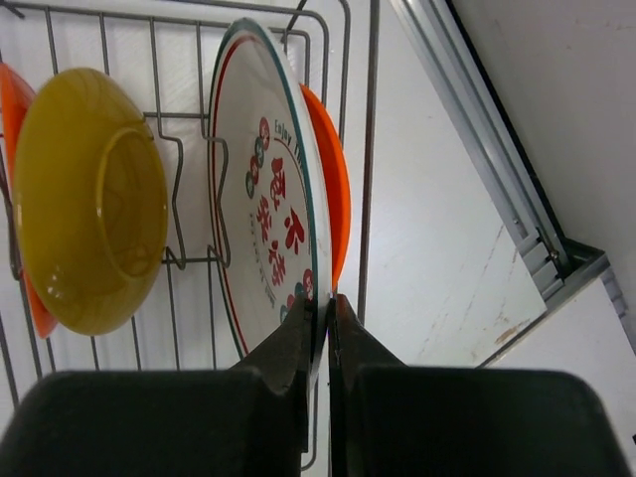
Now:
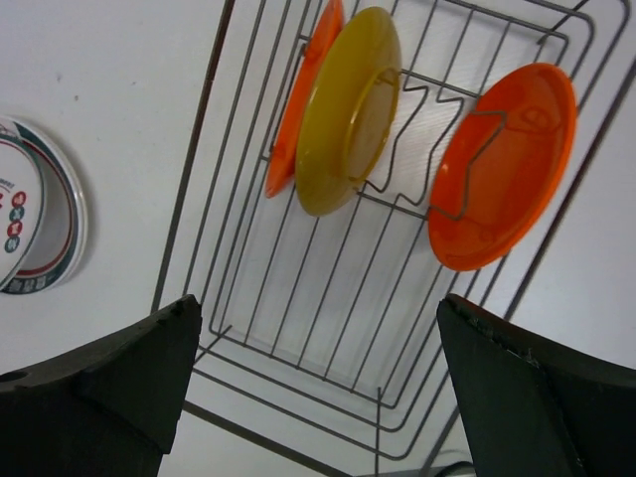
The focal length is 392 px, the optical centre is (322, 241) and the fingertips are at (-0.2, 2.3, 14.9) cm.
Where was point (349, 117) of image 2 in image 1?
[93, 208]
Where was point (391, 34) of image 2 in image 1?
[106, 87]
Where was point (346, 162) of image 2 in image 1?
[115, 263]
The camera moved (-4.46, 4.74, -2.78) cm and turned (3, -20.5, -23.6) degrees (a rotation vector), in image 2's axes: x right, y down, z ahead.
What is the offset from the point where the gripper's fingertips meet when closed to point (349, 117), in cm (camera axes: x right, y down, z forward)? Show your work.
In image 1: (93, 208)
Lens distortion: small
With the camera's turn undone = (93, 208) rotated by (-3, 20.5, 23.6) degrees = (275, 179)
Disparity in x = 275 - 349 = -74 px
Pixels from centre = 275 - 322 = -47 px
Depth = (focal length * move right - pixels from centre * move ahead) / disparity = (392 * (-4.46) - (-47) * (-2.78)) / (-74) = (-1748.32 - 130.66) / (-74) = -1878.98 / (-74) = 25.4 cm
Right of the camera = (x - centre x) * depth / focal length = (349 - 322) * 25.4 / 392 = 1.7 cm
Down from the camera = (y - centre y) * depth / focal length = (117 - 241) * 25.4 / 392 = -8.0 cm
Offset = (right, down, depth) - fingertips = (1.7, -8.0, 25.4) - (-0.2, 2.3, 14.9) = (1.9, -10.3, 10.5) cm
Between the fingers? no
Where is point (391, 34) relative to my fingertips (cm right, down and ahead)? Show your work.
In image 1: (106, 87)
Lens distortion: small
With the camera's turn undone = (106, 87) rotated by (-3, 20.5, 23.6) degrees = (328, 84)
Disparity in x = 328 - 391 = -63 px
Pixels from centre = 328 - 322 = 6 px
Depth = (focal length * move right - pixels from centre * move ahead) / disparity = (392 * (-4.46) - 6 * (-2.78)) / (-63) = (-1748.32 - (-16.68)) / (-63) = -1731.64 / (-63) = 27.5 cm
Right of the camera ≈ 4.8 cm
Down from the camera ≈ -14.7 cm
Offset = (right, down, depth) - fingertips = (4.8, -14.7, 27.5) - (-0.2, 2.3, 14.9) = (5.0, -17.0, 12.6) cm
Between the fingers? no
